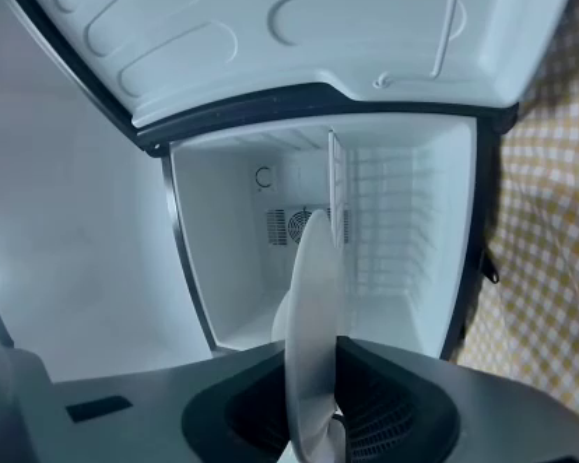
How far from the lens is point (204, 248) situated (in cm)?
37.7

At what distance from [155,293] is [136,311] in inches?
20.70

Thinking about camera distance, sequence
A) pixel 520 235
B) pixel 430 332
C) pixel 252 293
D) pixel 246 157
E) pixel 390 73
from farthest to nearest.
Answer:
1. pixel 252 293
2. pixel 246 157
3. pixel 430 332
4. pixel 520 235
5. pixel 390 73

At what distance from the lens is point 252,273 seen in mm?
522

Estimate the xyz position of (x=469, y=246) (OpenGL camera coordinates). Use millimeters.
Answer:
(227, -19, -211)

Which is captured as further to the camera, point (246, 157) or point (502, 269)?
point (246, 157)

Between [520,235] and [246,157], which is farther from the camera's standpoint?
[246,157]

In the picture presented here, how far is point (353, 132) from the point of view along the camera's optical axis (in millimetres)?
264

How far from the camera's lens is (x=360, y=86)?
12.9cm

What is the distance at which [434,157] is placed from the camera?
0.289m

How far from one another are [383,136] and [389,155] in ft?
0.413

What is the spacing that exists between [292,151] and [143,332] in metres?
2.424

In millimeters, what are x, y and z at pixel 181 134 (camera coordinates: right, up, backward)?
(-139, 121, -248)

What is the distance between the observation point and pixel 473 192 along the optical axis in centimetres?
19.4

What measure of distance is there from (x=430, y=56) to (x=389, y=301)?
470 mm

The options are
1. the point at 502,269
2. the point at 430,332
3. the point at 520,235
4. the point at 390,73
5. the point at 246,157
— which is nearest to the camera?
the point at 390,73

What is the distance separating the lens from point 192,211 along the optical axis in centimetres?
34.8

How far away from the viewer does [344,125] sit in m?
0.228

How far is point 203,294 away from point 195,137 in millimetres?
260

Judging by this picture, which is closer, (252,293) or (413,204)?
(413,204)

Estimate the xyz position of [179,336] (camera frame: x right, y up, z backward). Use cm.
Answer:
(-100.8, -92.5, -172.4)

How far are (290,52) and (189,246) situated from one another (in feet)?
1.015

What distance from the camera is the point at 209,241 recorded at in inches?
15.21
